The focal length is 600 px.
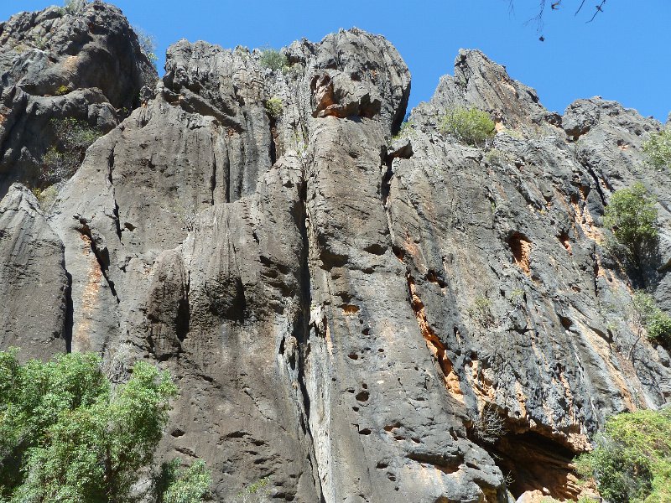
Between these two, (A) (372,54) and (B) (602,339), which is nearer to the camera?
(B) (602,339)

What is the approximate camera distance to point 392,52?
102 ft

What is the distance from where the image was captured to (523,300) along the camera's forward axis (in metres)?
18.4

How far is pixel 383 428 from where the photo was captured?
14.1 m

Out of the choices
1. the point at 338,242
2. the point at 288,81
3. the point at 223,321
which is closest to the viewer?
the point at 223,321

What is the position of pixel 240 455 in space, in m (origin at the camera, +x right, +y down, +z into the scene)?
(-1.94, 4.16, 12.23)

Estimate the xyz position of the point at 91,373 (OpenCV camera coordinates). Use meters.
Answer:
(-4.45, 2.22, 10.93)

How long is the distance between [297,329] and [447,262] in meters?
5.94

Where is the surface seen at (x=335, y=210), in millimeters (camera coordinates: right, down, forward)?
(-12, -1200, 17359)

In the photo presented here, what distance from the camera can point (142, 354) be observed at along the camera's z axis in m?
13.1

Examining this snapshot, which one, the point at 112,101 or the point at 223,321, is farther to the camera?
the point at 112,101

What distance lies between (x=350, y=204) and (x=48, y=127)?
14.5 m

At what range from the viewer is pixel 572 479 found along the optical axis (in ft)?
55.4

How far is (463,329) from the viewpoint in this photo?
677 inches

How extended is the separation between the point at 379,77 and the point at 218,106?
8.99m

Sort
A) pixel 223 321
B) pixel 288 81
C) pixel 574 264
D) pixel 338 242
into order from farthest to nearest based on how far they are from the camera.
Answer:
1. pixel 288 81
2. pixel 574 264
3. pixel 338 242
4. pixel 223 321

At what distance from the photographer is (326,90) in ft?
69.7

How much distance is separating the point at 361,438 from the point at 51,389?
6.95 meters

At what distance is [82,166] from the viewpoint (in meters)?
19.1

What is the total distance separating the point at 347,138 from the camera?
19.6 metres

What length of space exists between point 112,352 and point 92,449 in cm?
466

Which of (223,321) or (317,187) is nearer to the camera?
(223,321)

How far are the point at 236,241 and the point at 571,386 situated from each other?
10.5m
